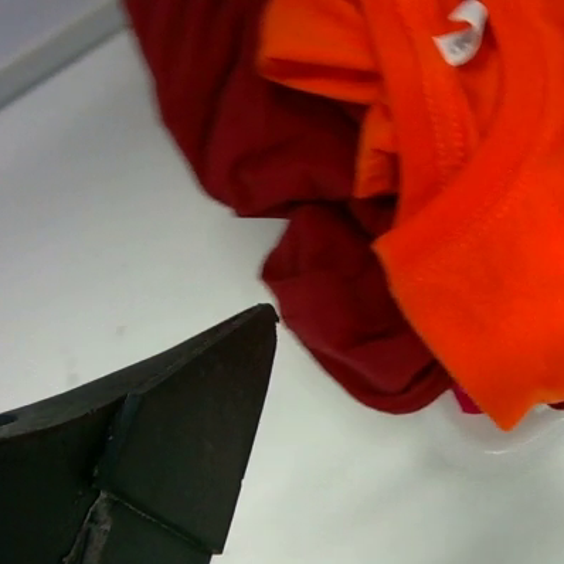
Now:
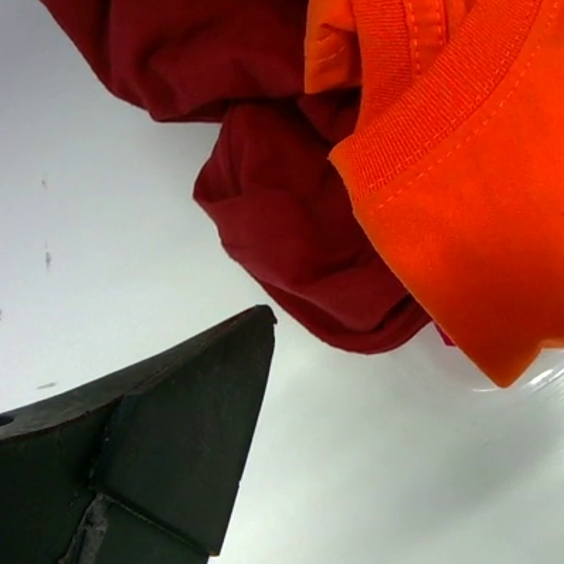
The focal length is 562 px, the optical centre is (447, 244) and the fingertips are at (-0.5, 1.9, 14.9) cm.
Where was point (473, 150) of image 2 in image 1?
[483, 243]
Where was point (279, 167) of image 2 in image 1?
[331, 254]
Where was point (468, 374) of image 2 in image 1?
[483, 438]
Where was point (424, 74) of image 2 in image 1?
[448, 185]
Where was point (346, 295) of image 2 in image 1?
[379, 360]
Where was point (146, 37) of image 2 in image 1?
[237, 153]
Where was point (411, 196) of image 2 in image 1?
[435, 277]
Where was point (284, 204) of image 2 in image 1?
[333, 283]
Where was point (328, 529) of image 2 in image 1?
out of view
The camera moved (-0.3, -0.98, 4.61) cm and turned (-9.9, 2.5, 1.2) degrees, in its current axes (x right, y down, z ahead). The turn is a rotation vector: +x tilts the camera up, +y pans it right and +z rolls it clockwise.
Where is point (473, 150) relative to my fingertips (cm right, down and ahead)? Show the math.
In image 1: (483, 243)
Lens distortion: small
Without the rotation = (483, 243) rotated by (9.9, -2.5, -1.2) degrees = (458, 144)
Parallax in x = 458 - 473 = -15 px
Pixels from centre = 458 - 447 = 11 px
Depth = (focal length × move right - pixels from centre × move ahead) / parallax = (562 × (-0.3) - 11 × 4.61) / (-15) = (-168.6 - 50.71) / (-15) = -219.31 / (-15) = 14.6 cm
Right of the camera = (x - centre x) × depth / focal length = (473 - 447) × 14.6 / 562 = 0.7 cm
Down from the camera = (y - centre y) × depth / focal length = (150 - 244) × 14.6 / 562 = -2.4 cm
From the fingertips = (right, down, depth) - fingertips = (0.7, -2.4, 14.6) - (-0.5, 1.9, 14.9) = (1.2, -4.3, -0.3) cm
Between the fingers? no
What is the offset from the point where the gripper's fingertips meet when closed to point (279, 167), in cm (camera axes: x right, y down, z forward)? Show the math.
In image 1: (331, 254)
Lens distortion: small
Without the rotation = (331, 254) rotated by (9.9, -2.5, -1.2) degrees = (303, 159)
Parallax in x = 303 - 279 = 24 px
Pixels from centre = 303 - 447 = -144 px
Depth = (focal length × move right - pixels from centre × move ahead) / parallax = (562 × (-0.3) - (-144) × 4.61) / 24 = (-168.6 - (-663.84)) / 24 = 495.24 / 24 = 20.6 cm
Right of the camera = (x - centre x) × depth / focal length = (279 - 447) × 20.6 / 562 = -6.2 cm
Down from the camera = (y - centre y) × depth / focal length = (167 - 244) × 20.6 / 562 = -2.8 cm
From the fingertips = (right, down, depth) - fingertips = (-6.2, -2.8, 20.6) - (-0.5, 1.9, 14.9) = (-5.7, -4.7, 5.7) cm
Between the fingers? no
